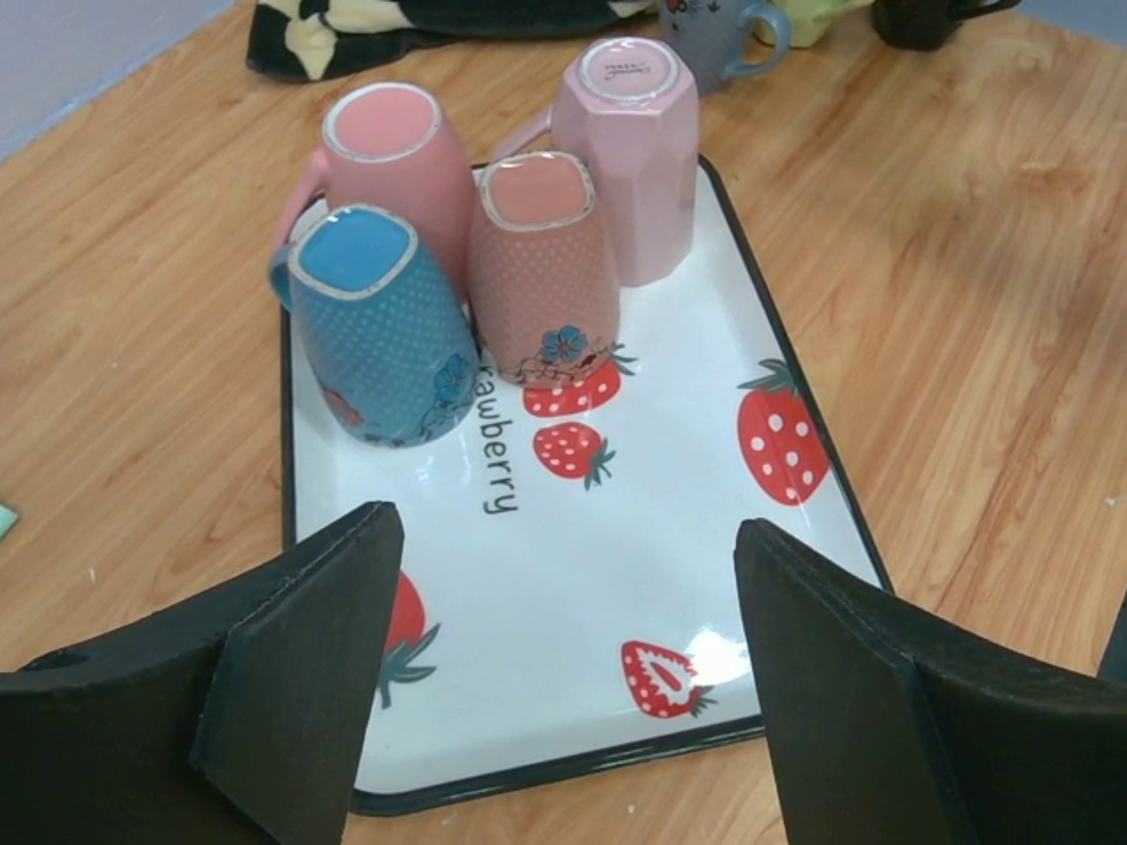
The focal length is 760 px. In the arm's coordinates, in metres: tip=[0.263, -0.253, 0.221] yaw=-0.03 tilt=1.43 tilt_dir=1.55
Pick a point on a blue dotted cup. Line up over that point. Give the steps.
Blue dotted cup: pixel (361, 286)
Spot straight below the gripper: (593, 725)
Gap right in the picture: about -0.092 m
Gap up in the picture: about 0.149 m
Picture right, in the arm's axes = (cos(yaw), sin(yaw)) = (cos(-0.03), sin(-0.03)) = (1.000, -0.030)
Picture up, in the arm's axes = (-sin(yaw), cos(yaw)) = (0.030, 1.000)
Move = gap right * picture right + gap up * picture up = -0.092 * (1.000, -0.030) + 0.149 * (0.030, 1.000) = (-0.088, 0.152) m
Target = tip + move = (0.263, -0.253) + (-0.088, 0.152) = (0.175, -0.101) m
Distance to move = sqrt((-0.088)^2 + 0.152^2) = 0.176 m
Lined up before the move (within 0.02 m)? 0.176 >= 0.02, so no
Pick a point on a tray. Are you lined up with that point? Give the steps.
Tray: pixel (564, 669)
Spot straight below the gripper: (593, 725)
Gap right in the picture: about -0.013 m
Gap up in the picture: about 0.024 m
Picture right, in the arm's axes = (cos(yaw), sin(yaw)) = (cos(-0.03), sin(-0.03)) = (1.000, -0.030)
Picture up, in the arm's axes = (-sin(yaw), cos(yaw)) = (0.030, 1.000)
Move = gap right * picture right + gap up * picture up = -0.013 * (1.000, -0.030) + 0.024 * (0.030, 1.000) = (-0.012, 0.024) m
Target = tip + move = (0.263, -0.253) + (-0.012, 0.024) = (0.251, -0.229) m
Distance to move = sqrt((-0.012)^2 + 0.024^2) = 0.027 m
Lined up (within 0.02 m)? 0.027 >= 0.02, so no
